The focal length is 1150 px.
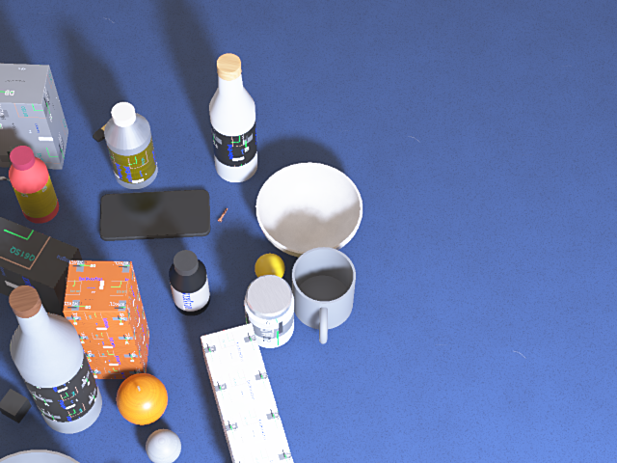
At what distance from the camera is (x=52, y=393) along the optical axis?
4.326 ft

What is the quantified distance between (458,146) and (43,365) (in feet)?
2.272

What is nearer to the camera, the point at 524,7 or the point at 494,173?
the point at 494,173

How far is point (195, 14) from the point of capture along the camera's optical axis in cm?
176.9

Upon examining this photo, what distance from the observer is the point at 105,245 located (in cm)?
156.8

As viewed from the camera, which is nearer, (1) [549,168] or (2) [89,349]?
(2) [89,349]

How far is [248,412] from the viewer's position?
1.377 metres

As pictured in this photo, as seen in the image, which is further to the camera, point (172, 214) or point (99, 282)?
point (172, 214)

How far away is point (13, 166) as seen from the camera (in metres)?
1.484

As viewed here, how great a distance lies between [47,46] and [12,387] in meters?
0.547

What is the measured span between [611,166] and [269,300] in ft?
1.825

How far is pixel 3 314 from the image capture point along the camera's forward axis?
1514 millimetres

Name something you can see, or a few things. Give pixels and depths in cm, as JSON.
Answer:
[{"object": "bottle", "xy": [130, 148], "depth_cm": 152.6}]

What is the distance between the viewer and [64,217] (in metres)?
1.589

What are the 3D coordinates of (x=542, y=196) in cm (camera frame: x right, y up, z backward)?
(32.7, 4.9, -161.5)

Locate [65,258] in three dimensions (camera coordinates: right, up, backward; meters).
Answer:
(-0.306, -0.033, -1.451)

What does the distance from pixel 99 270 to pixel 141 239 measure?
25.0cm

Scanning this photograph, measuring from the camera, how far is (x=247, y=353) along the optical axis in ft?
4.642
